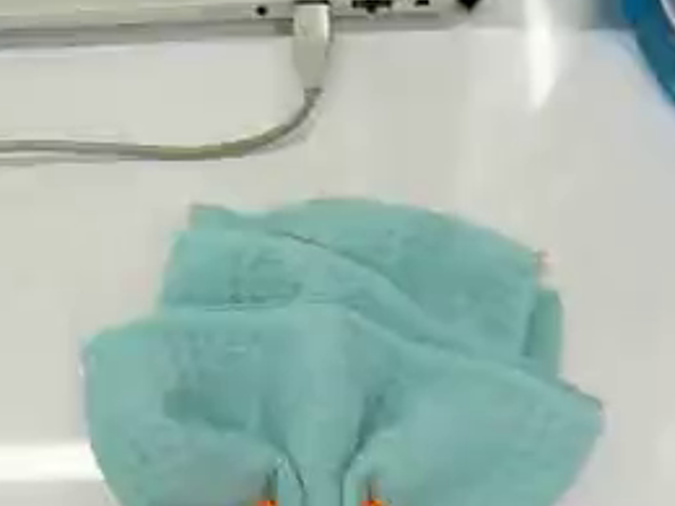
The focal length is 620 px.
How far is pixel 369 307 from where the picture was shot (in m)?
0.212

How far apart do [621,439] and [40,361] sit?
21.2 cm

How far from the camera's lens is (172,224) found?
24.3 centimetres

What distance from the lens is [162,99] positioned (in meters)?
0.266

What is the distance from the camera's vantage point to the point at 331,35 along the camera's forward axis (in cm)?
28.5

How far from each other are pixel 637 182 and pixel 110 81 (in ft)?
0.696

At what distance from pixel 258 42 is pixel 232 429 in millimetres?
164

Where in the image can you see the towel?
[356, 359]

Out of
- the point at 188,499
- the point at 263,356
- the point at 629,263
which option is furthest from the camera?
the point at 629,263

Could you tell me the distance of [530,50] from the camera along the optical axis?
0.946ft

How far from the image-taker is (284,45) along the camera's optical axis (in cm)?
28.0

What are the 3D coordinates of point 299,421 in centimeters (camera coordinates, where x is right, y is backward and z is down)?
(-1.1, -18.1, 5.1)

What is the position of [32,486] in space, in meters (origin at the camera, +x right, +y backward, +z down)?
(-0.105, -0.197, 0.079)

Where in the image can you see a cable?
(97, 154)

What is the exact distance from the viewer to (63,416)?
0.208 metres

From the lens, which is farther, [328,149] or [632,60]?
[632,60]

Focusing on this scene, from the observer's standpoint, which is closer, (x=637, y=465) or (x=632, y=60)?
(x=637, y=465)

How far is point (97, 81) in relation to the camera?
0.879 ft
